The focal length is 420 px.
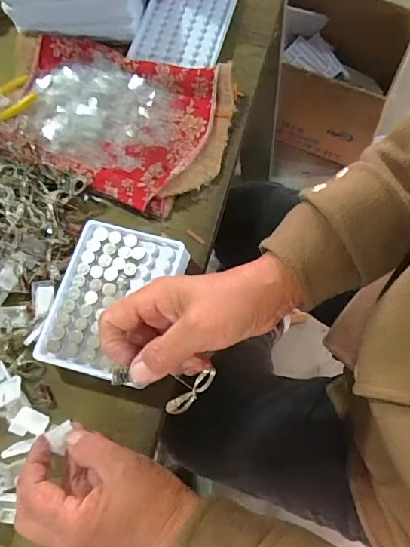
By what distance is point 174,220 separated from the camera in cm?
42.7

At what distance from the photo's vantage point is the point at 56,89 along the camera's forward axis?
45.4 centimetres

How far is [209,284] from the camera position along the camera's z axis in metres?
0.294

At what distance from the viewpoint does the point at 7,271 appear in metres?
0.408

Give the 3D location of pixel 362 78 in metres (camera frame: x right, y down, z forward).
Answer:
(0.468, -0.568, 1.185)

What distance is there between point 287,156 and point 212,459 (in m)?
0.962

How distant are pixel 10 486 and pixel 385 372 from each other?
30.9cm

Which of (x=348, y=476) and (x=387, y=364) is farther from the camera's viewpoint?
(x=348, y=476)

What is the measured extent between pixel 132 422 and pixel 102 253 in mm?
150

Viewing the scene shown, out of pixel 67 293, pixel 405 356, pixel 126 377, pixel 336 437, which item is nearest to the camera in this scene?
pixel 405 356

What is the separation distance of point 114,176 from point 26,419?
22.9 cm

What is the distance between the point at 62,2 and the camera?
443 mm

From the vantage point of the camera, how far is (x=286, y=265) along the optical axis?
288mm

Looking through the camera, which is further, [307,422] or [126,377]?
[307,422]

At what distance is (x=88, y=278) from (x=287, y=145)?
3.119ft

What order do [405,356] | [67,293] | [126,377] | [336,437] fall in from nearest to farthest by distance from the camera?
[405,356], [126,377], [67,293], [336,437]

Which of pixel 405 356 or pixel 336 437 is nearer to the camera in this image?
pixel 405 356

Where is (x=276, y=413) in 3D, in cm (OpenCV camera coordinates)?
(8.2, 15.5, 46.6)

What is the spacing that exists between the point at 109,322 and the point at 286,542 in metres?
0.192

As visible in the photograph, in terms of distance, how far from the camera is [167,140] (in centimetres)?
44.0

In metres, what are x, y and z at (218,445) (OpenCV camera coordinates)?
(0.019, 0.184, 0.459)

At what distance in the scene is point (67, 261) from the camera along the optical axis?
422 mm

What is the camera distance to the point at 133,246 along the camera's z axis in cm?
39.3
